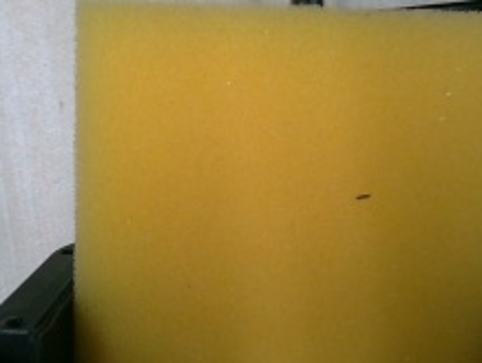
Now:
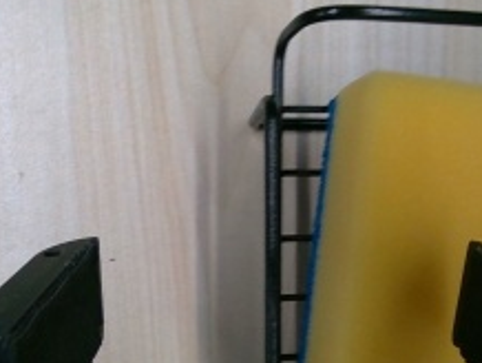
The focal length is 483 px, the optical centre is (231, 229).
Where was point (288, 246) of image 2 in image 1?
hidden
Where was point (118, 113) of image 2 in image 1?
hidden
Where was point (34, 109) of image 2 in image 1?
[68, 37]
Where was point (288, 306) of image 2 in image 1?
hidden
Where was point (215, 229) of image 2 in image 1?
hidden
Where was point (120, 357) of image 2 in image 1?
hidden
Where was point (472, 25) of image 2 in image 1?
out of view
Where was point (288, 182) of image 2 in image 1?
hidden
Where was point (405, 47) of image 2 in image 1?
out of view
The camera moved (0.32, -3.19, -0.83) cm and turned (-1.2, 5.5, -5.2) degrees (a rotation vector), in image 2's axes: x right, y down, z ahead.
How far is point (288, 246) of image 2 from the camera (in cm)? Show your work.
Same point in image 1: hidden, so can't triangulate
Estimated depth ≈ 17.1 cm
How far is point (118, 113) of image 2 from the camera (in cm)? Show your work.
Same point in image 1: hidden, so can't triangulate
Estimated depth ≈ 16.1 cm
